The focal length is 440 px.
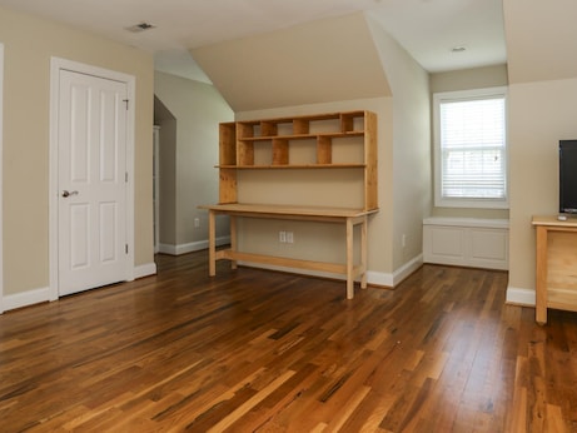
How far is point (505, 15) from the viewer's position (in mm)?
3184

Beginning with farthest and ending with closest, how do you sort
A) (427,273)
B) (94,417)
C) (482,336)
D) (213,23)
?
1. (427,273)
2. (213,23)
3. (482,336)
4. (94,417)

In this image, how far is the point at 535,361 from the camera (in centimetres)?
266

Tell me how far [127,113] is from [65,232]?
53.5 inches

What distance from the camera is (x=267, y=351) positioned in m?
2.82

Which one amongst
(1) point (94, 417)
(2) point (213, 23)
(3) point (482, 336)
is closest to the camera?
(1) point (94, 417)

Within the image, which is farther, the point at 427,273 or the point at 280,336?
the point at 427,273

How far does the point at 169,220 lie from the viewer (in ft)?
21.0

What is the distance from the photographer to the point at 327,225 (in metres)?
4.86

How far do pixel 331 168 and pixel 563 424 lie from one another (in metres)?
3.27

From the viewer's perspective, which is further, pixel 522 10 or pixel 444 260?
pixel 444 260

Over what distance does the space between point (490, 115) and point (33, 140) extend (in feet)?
16.7

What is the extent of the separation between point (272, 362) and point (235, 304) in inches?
50.2

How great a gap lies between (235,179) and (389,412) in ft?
12.8

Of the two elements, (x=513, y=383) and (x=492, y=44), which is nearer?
(x=513, y=383)

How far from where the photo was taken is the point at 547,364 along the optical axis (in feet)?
8.54

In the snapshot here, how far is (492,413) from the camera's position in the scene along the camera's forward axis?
2061 millimetres

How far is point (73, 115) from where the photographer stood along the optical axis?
4086 mm

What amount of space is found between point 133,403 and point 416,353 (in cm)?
168

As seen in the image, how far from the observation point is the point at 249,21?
394 centimetres

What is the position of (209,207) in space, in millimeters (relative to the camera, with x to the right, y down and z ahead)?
(-887, -106, 4990)

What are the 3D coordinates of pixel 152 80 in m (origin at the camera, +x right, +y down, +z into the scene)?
(-1.50, -1.50, 4.89)

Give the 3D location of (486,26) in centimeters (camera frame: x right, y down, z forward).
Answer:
(185, -177, 411)
